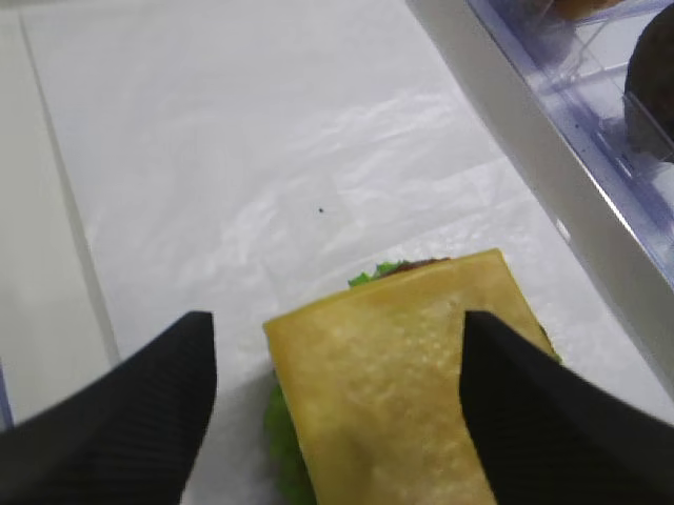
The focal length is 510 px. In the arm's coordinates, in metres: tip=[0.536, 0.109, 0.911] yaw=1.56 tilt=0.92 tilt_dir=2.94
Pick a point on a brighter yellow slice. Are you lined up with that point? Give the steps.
Brighter yellow slice: at (369, 357)
Going straight down, the gripper lands at: (309, 384)
Gap right in the picture ≈ 0.018 m
Gap up in the picture ≈ 0.009 m
Picture right, in the arm's axes = (cos(yaw), sin(yaw)) = (cos(1.56), sin(1.56)) = (0.011, 1.000)
Picture up, in the arm's axes = (-sin(yaw), cos(yaw)) = (-1.000, 0.011)
Move = gap right × picture right + gap up × picture up = 0.018 × (0.011, 1.000) + 0.009 × (-1.000, 0.011) = (-0.009, 0.018) m
Goal = tip + move = (0.536, 0.109) + (-0.009, 0.018) = (0.527, 0.127) m
Distance to move = √((-0.009)² + 0.018²) = 0.02012 m
Lined up (within 0.02 m)? 0.02012 ≥ 0.02, so no
